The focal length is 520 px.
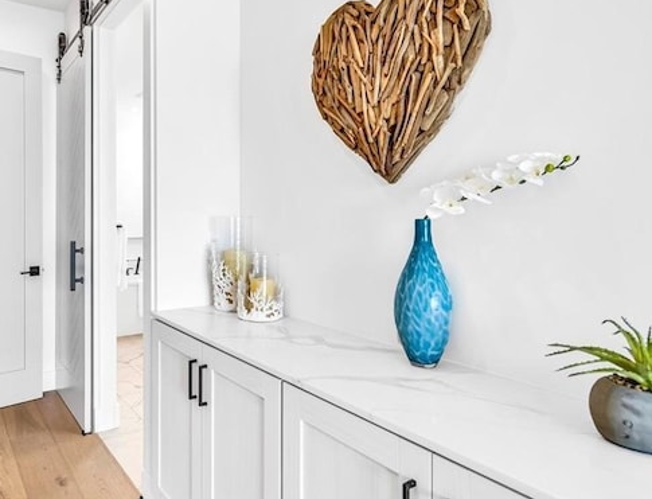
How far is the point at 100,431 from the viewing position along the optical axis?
2.78m

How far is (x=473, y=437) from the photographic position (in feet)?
2.93

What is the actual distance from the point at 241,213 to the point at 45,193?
195 cm

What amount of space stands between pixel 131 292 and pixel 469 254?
443 cm

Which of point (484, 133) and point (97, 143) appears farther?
point (97, 143)

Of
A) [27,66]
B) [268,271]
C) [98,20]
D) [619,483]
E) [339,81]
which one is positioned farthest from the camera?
[27,66]

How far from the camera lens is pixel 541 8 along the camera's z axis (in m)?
1.15

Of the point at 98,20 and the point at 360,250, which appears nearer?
the point at 360,250

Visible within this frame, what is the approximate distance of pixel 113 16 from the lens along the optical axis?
252 centimetres

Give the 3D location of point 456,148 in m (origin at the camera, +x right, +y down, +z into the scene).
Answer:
(0.33, -0.26, 1.33)

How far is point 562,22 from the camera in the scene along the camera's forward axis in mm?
1111

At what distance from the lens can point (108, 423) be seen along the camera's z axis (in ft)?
9.22

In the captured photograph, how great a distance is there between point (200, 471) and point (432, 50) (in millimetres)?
1417

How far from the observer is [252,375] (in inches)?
53.9

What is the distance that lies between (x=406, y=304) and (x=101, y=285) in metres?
2.04

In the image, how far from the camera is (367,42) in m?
1.51

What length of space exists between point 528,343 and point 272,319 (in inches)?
36.1

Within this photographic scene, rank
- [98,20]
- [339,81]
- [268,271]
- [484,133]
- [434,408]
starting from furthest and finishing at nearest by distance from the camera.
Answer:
[98,20], [268,271], [339,81], [484,133], [434,408]

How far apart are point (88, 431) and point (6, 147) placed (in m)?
1.76

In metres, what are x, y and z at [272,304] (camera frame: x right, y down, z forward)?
(-0.19, 0.20, 1.83)

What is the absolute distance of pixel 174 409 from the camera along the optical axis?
5.97ft

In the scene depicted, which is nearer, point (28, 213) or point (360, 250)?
point (360, 250)

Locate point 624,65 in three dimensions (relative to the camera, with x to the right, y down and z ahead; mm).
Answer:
(568, -351, 1017)
